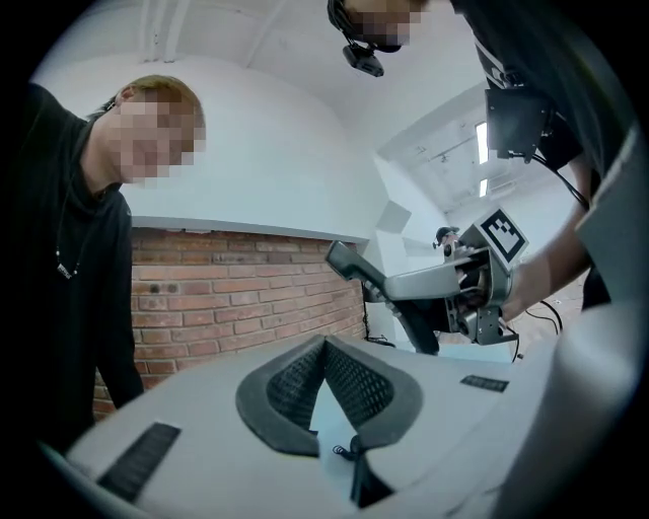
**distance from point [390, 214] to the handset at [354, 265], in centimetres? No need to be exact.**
98

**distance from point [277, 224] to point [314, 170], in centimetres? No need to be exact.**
46

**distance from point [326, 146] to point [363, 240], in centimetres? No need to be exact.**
76

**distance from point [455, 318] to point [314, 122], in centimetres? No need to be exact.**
150

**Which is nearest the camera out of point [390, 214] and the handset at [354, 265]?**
handset at [354, 265]

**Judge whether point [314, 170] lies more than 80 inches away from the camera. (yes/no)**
no

